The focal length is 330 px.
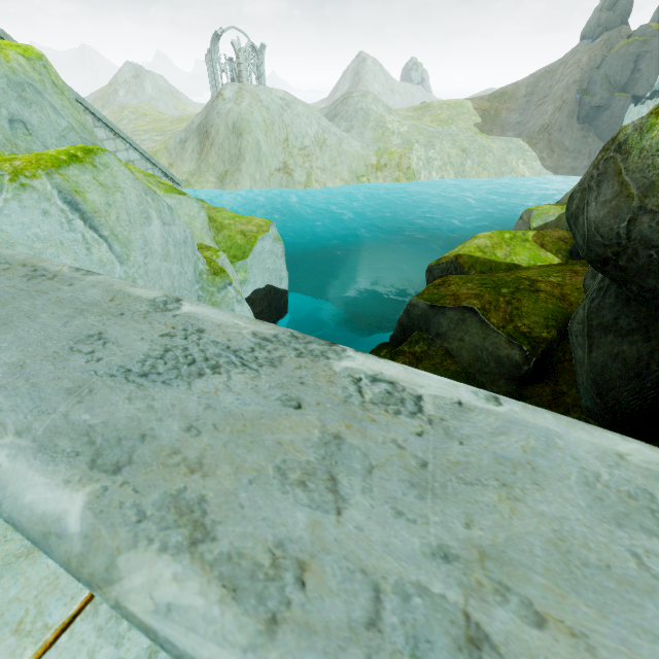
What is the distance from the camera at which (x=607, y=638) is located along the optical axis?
0.47 meters

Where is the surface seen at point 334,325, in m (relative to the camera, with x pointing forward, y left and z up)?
(19.69, -0.28, 0.22)

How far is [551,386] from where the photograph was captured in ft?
22.5

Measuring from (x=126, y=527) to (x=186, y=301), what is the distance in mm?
769

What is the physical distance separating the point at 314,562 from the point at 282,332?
0.63 metres

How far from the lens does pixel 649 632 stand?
479 millimetres

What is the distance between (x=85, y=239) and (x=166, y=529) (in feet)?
16.2

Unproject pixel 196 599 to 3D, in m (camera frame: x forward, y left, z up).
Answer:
(0.50, 0.20, -0.41)

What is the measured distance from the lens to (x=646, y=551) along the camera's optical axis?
0.56 m

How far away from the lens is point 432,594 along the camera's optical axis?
1.67 feet

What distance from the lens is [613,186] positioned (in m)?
3.21

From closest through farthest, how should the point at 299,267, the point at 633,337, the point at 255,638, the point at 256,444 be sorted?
the point at 255,638 → the point at 256,444 → the point at 633,337 → the point at 299,267

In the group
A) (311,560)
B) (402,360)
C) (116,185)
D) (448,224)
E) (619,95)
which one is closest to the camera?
(311,560)

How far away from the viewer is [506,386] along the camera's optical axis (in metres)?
7.22

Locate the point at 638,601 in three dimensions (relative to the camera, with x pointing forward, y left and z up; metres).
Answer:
(0.51, -0.48, -0.42)

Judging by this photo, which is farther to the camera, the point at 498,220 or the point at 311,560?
the point at 498,220

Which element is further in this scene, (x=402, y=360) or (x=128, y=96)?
(x=128, y=96)

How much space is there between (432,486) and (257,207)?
123 feet

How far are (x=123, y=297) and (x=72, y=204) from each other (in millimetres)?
4069

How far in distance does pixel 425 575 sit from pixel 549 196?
5065 centimetres

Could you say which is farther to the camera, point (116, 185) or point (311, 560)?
point (116, 185)

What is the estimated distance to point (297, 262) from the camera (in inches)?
1259

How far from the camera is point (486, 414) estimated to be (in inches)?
31.0
